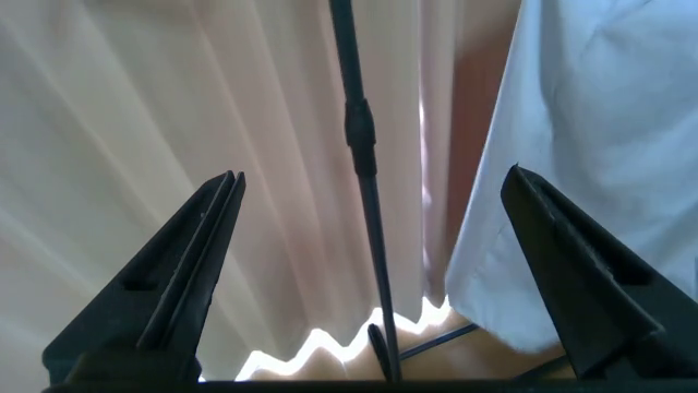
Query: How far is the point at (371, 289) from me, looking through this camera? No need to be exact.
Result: 39 in
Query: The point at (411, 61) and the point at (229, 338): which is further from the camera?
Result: the point at (229, 338)
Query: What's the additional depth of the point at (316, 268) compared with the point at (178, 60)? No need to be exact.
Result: 14 in
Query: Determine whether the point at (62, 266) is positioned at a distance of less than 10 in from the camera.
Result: no
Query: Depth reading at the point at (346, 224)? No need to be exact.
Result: 31 in
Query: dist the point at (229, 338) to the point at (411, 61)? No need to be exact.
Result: 32 in
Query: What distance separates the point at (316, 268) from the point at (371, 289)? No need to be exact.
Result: 10 in
